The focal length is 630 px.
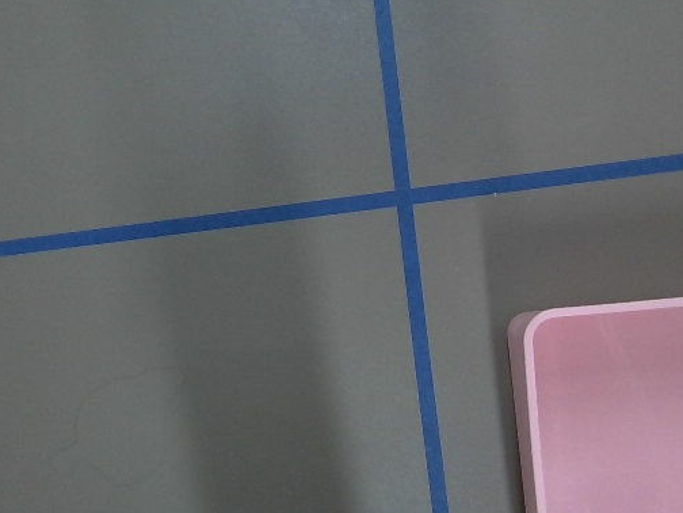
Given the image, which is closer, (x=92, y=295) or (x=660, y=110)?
(x=660, y=110)

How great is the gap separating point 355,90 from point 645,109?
7.15 inches

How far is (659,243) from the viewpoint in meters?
0.385

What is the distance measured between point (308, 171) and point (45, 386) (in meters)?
0.223

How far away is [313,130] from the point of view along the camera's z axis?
0.405 m

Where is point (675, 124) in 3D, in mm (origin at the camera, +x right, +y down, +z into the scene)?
(207, -82, 386)

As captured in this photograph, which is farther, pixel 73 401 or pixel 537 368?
pixel 73 401

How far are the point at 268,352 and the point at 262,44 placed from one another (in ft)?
0.653

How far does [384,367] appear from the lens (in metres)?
0.398

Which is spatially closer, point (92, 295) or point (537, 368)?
point (537, 368)

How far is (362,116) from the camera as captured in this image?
1.319 feet

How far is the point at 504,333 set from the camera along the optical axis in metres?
0.392

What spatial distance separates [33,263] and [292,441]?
0.678ft

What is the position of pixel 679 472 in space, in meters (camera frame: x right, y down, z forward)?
(0.208, 0.133, 0.379)

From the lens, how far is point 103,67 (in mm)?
416

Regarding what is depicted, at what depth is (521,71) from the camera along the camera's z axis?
1.294ft

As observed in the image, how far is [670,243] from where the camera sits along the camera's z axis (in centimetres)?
38.5

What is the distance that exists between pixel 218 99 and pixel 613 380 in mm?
306

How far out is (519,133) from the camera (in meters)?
0.394

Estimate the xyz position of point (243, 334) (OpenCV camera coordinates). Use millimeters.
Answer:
(-63, 50, 406)

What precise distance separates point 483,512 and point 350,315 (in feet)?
0.488
